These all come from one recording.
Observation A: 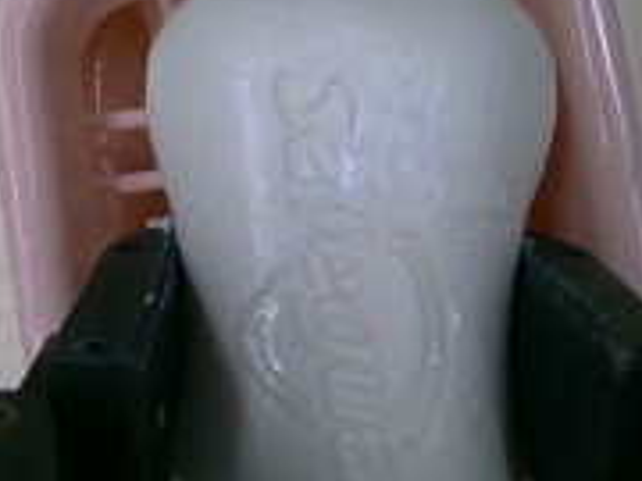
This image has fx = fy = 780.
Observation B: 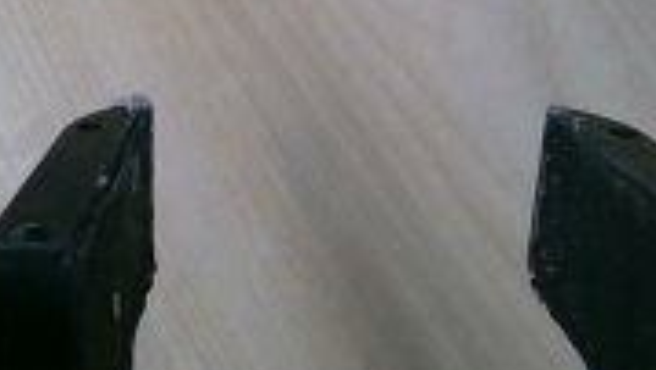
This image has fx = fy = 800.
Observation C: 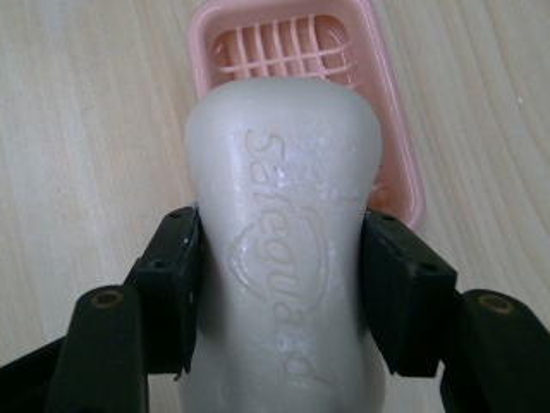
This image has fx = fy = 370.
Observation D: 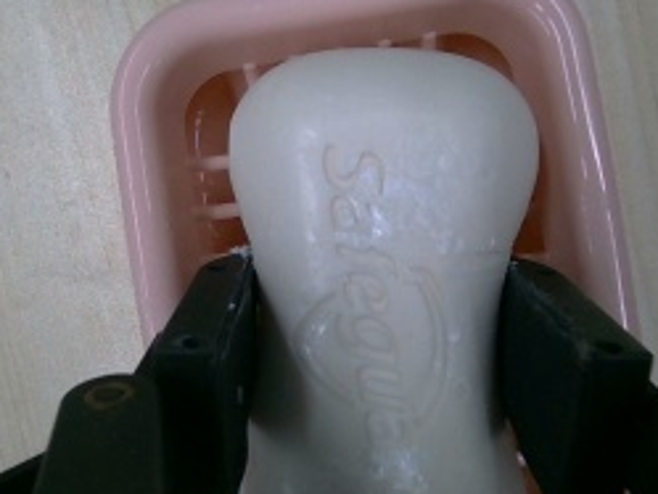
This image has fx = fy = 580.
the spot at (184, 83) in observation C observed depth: 7.4 inches
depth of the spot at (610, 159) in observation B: 3.4 inches
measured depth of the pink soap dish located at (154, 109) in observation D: 3.9 inches
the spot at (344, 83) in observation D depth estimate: 2.9 inches
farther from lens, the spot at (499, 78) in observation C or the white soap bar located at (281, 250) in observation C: The spot at (499, 78) in observation C
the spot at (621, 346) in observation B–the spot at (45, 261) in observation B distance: 2.2 inches
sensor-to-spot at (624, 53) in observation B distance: 6.8 inches
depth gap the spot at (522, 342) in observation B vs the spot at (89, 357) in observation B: 3.7 inches
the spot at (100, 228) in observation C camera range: 6.9 inches
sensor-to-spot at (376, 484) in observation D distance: 2.8 inches
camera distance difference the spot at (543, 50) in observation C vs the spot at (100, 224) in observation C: 1.4 inches
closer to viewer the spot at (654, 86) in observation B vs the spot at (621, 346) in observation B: The spot at (621, 346) in observation B
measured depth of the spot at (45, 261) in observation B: 2.6 inches
